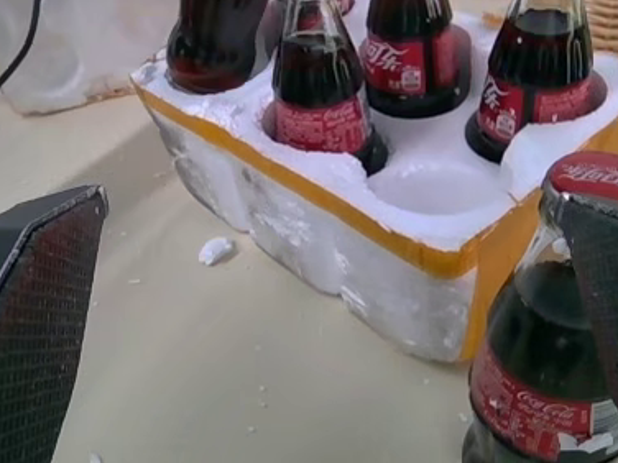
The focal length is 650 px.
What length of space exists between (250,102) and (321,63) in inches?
2.51

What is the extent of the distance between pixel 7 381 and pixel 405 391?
290mm

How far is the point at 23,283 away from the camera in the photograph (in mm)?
68

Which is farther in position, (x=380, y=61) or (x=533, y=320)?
(x=380, y=61)

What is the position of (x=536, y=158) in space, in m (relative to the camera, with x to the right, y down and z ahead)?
(0.106, -0.035, 0.314)

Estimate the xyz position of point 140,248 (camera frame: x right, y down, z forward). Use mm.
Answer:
(-113, 12, 429)

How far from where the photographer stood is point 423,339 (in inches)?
12.78

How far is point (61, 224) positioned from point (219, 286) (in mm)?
321

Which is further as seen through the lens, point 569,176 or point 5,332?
point 569,176

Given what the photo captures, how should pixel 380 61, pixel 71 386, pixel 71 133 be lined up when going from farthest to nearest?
pixel 71 133 → pixel 380 61 → pixel 71 386

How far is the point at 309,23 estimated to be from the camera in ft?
1.003

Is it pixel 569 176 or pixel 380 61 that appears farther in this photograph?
pixel 380 61

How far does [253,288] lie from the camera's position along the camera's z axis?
39.6 centimetres

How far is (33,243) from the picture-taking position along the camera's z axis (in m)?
0.071

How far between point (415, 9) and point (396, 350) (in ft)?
0.592

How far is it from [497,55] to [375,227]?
108 millimetres

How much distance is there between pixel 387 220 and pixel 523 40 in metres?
0.109

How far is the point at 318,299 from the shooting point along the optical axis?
38.4 cm

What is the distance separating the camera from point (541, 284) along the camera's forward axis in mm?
213

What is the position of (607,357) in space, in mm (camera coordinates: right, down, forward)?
(40, 17, 95)

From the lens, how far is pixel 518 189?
0.302 m

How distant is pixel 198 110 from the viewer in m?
0.362

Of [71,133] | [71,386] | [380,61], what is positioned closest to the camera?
[71,386]
